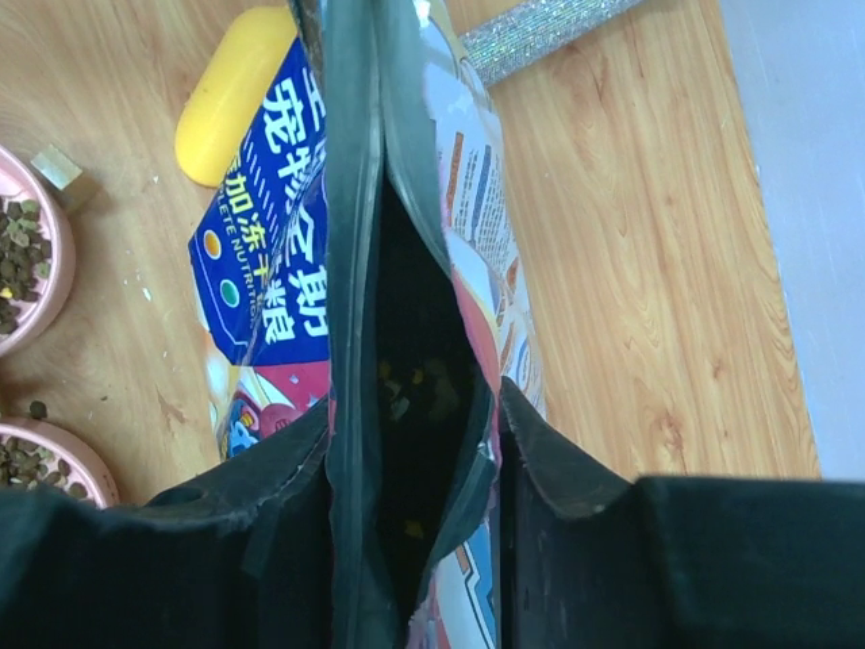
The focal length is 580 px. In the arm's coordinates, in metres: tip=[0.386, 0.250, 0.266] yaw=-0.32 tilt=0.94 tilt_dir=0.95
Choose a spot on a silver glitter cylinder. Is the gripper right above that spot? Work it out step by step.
Silver glitter cylinder: pixel (541, 26)
Spot straight below the gripper: (299, 350)
Offset right in the picture ≈ 0.157 m
Offset up in the picture ≈ 0.222 m
Picture right, in the arm's axes = (cos(yaw), sin(yaw)) = (cos(-0.32), sin(-0.32)) = (0.949, -0.315)
Picture up, in the arm's axes = (-sin(yaw), cos(yaw)) = (0.315, 0.949)
Move = offset right × picture right + offset up × picture up = 0.157 × (0.949, -0.315) + 0.222 × (0.315, 0.949) = (0.219, 0.161) m
New position = tip + move = (0.386, 0.250) + (0.219, 0.161) = (0.605, 0.411) m
Distance to move = √(0.219² + 0.161²) = 0.272 m
Lined up (within 0.02 m)? 0.272 ≥ 0.02, so no
